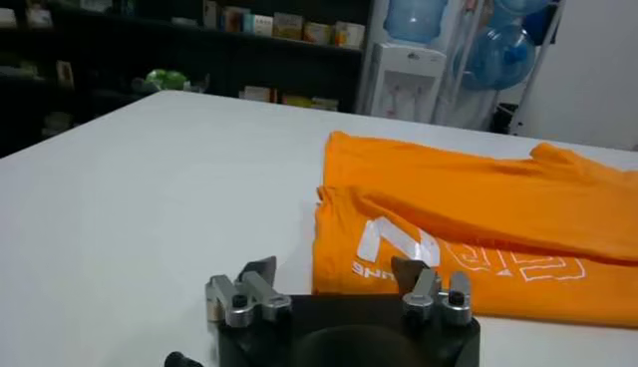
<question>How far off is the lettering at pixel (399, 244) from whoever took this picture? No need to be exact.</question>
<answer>The depth is 26cm.</answer>
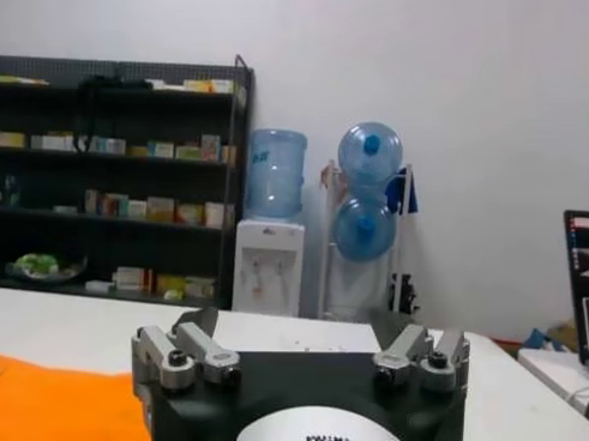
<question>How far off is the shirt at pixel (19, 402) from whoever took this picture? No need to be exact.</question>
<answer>The depth is 40cm.</answer>
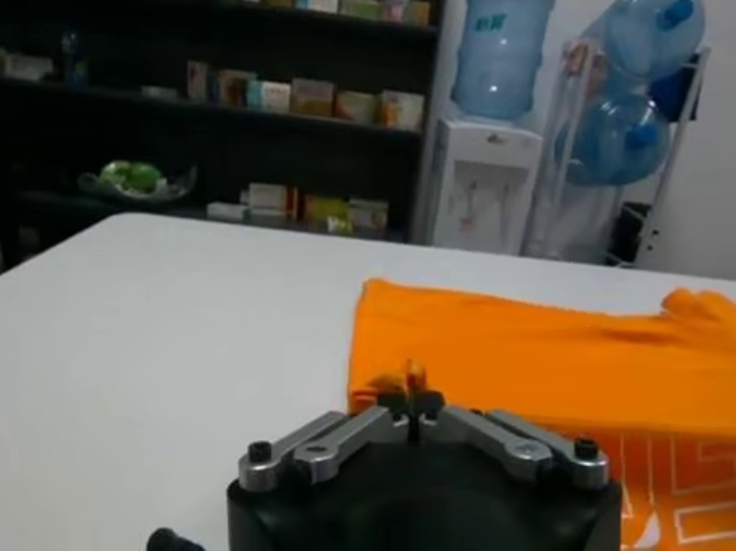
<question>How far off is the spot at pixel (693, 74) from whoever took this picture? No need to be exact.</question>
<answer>The depth is 145cm.</answer>
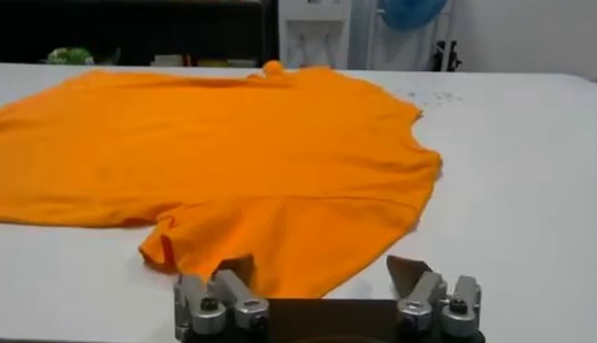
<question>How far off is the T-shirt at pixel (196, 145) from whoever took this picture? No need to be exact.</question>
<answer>The depth is 40cm.</answer>
